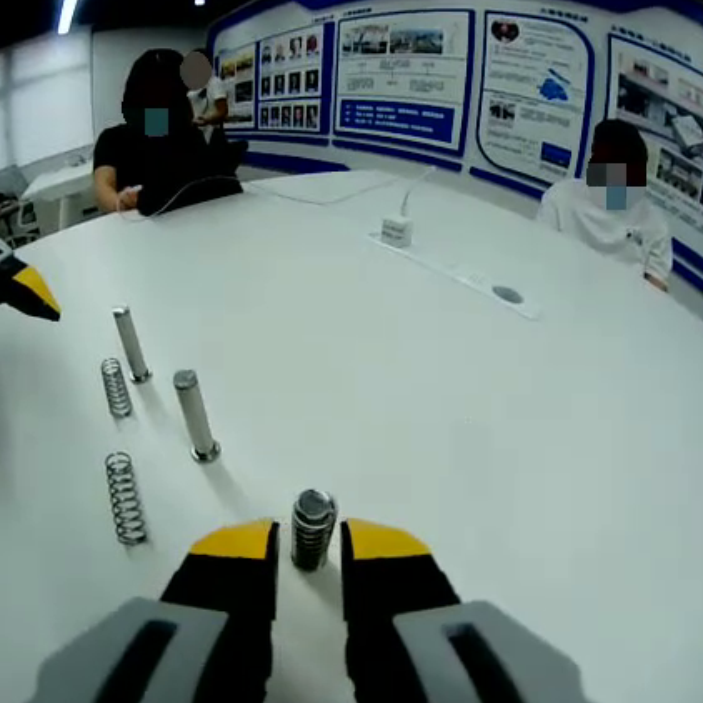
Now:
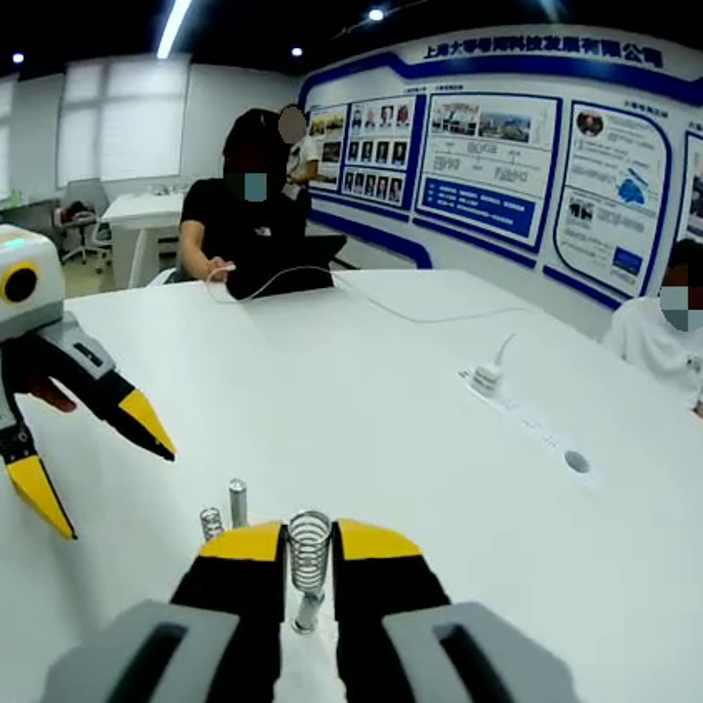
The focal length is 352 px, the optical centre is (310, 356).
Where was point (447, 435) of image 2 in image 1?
[356, 277]
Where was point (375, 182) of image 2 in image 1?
[291, 112]
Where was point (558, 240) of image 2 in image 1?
[482, 141]
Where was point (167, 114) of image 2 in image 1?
[74, 87]
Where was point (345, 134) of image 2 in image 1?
[256, 71]
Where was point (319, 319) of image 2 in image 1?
[230, 219]
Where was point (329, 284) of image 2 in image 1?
[238, 190]
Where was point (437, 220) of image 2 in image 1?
[356, 139]
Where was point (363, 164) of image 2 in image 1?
[277, 97]
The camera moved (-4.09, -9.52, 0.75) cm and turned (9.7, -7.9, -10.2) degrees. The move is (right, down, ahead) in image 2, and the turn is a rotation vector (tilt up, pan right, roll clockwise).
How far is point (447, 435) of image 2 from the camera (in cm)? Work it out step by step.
Same point in image 1: (356, 277)
Lens distortion: too large to triangulate
Depth by eye ≈ 36.1 cm
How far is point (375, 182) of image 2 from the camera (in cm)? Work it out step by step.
Same point in image 1: (291, 112)
Lens distortion: too large to triangulate
Depth by eye ≈ 306.9 cm
